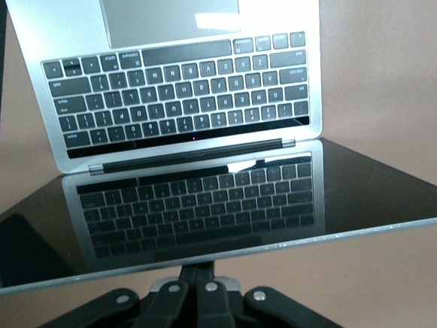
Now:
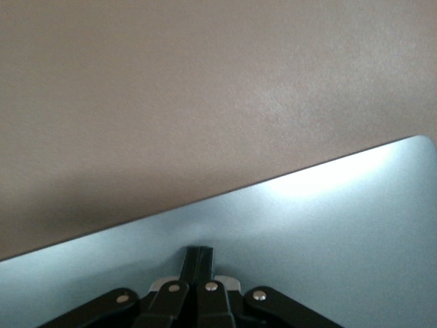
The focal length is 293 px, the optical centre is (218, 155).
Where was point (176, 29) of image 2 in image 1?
out of view
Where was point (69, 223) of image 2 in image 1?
out of view
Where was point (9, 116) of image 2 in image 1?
out of view
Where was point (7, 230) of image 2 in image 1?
out of view
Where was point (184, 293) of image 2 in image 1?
on the gripper
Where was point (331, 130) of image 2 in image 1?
out of view
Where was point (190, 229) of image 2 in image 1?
out of view
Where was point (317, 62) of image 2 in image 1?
out of view
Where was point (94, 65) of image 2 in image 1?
out of view
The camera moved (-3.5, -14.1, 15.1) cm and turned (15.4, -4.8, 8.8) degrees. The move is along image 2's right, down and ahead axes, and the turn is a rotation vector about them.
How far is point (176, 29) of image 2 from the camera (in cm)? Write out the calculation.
Match in image 1: out of view, so can't triangulate
Estimated depth: about 17.4 cm
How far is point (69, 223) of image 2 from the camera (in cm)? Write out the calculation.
Match in image 1: out of view, so can't triangulate
Estimated depth: about 17.1 cm
